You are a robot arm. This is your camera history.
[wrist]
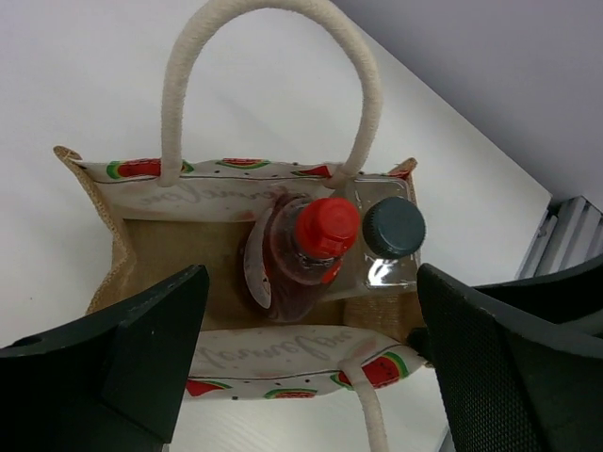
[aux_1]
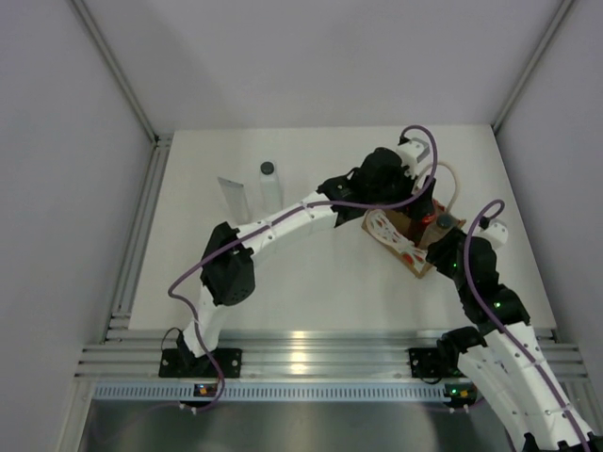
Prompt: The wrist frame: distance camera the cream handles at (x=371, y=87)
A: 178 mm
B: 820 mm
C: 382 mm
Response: A

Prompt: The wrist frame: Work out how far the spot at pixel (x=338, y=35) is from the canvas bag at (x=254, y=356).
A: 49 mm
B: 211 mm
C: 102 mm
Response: B

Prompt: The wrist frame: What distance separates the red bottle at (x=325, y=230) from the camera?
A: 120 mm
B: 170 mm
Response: B

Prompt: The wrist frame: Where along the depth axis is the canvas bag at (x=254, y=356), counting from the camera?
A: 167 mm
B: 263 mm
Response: B

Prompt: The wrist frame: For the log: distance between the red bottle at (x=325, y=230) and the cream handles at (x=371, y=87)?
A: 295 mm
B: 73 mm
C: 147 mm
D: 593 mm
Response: B

